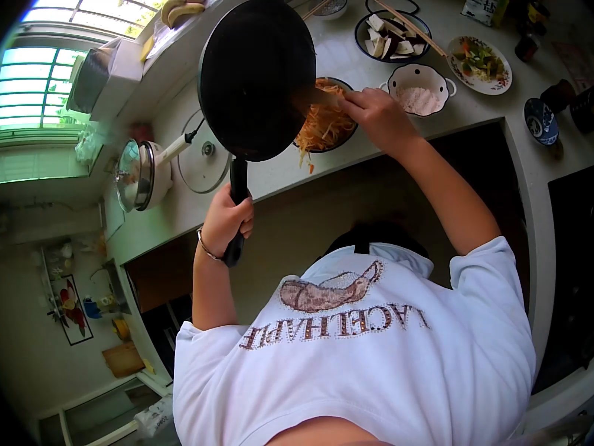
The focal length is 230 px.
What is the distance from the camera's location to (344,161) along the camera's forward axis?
0.519 m

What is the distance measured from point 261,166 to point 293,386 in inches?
21.08

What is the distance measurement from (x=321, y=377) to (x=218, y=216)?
234mm

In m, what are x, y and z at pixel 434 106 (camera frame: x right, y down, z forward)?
(0.283, -0.247, 0.373)

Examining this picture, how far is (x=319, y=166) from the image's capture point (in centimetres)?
54.5

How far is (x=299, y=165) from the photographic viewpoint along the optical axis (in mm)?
564

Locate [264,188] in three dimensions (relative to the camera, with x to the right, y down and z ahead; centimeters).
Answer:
(-8.9, -9.2, 61.3)

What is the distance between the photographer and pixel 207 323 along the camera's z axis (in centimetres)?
33.6

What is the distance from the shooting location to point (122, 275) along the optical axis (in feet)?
4.584

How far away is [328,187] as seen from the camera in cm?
134.5

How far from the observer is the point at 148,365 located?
1.592 meters

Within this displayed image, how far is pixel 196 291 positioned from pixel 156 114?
3.149 ft

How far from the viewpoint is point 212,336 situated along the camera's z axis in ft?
1.032

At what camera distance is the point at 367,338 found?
211 mm

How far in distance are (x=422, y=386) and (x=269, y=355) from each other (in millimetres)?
164

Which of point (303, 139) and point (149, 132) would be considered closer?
point (303, 139)

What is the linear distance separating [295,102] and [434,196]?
1.017ft

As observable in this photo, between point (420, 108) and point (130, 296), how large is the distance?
2062 millimetres

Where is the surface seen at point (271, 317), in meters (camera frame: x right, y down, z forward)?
(-0.036, 0.128, 0.293)
